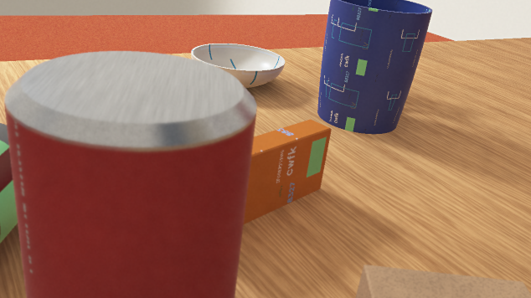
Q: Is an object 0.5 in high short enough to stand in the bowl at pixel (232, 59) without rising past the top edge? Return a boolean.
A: true
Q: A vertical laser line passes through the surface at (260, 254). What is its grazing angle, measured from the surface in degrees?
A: around 90°
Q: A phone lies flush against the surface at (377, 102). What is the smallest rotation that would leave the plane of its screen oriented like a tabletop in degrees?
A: around 86°
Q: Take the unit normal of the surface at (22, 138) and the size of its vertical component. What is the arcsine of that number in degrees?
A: around 0°
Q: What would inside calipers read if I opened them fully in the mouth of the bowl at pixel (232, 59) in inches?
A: around 3.6 in
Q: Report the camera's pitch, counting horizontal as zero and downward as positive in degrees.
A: around 25°
